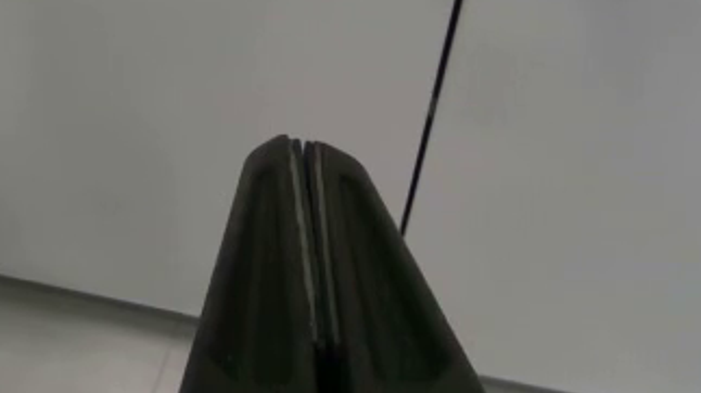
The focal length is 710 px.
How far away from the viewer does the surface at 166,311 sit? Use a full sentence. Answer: The range from the camera to the surface at 166,311 is 762 millimeters.
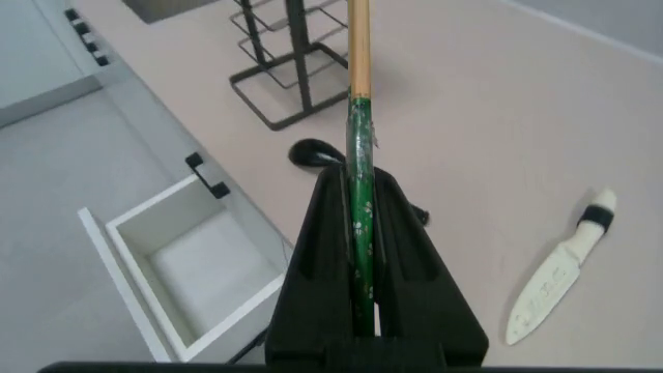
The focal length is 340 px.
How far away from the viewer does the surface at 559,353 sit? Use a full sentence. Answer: The range from the camera to the surface at 559,353 is 280 millimeters.
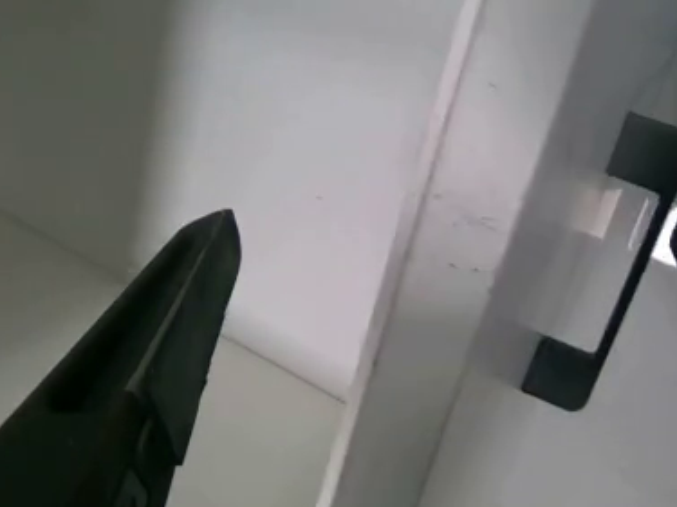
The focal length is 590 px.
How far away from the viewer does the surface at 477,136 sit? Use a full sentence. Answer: The range from the camera to the surface at 477,136 is 102 millimeters.
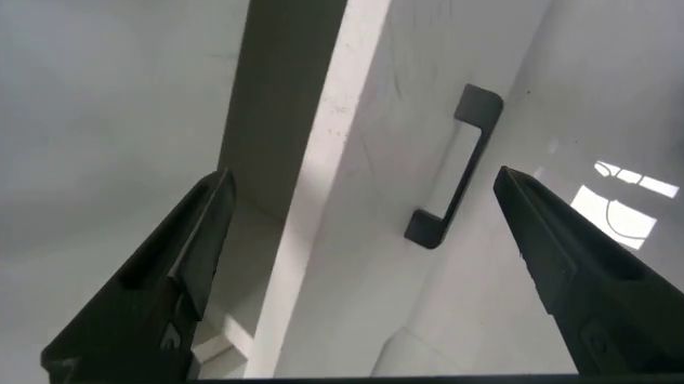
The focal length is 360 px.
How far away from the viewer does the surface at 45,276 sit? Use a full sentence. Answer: The range from the camera to the surface at 45,276 is 131 millimeters.
